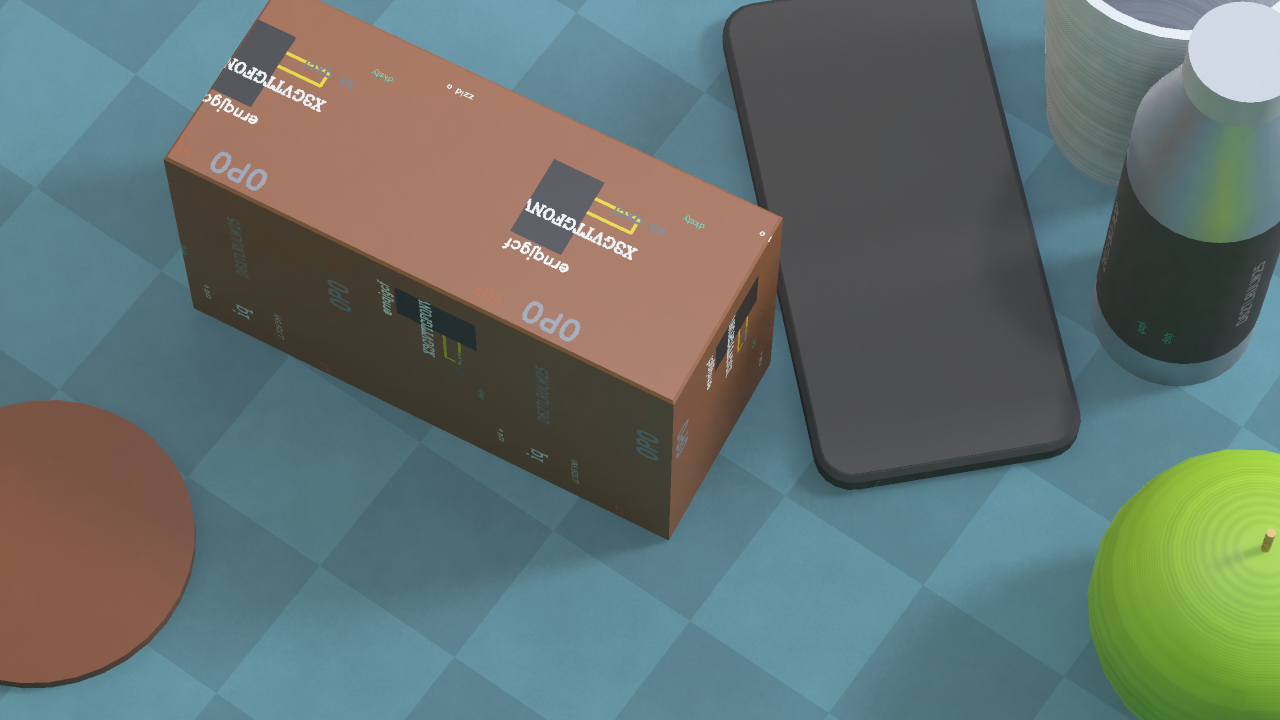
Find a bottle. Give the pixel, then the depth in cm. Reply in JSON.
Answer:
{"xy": [1197, 207], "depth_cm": 107.4}

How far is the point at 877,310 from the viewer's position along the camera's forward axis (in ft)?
3.837

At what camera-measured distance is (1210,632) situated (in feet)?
3.474

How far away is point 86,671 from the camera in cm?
112.3

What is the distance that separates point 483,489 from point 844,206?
0.447ft

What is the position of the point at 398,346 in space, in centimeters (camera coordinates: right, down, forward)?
(-6.7, -0.4, 112.4)

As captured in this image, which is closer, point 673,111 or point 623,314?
point 623,314

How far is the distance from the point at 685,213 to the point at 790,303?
0.297 feet

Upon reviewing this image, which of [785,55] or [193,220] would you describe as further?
[785,55]

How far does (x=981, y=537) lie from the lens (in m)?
1.148

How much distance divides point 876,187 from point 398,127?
0.530 ft

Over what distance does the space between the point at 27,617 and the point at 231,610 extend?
5.7 centimetres

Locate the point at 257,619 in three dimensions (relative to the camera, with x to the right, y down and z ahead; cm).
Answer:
(-10.7, 7.3, 113.5)

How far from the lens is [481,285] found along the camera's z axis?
107.8 centimetres

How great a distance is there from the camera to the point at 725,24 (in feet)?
3.977

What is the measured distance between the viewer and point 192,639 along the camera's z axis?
1.132 m

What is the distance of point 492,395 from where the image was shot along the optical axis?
44.10 inches
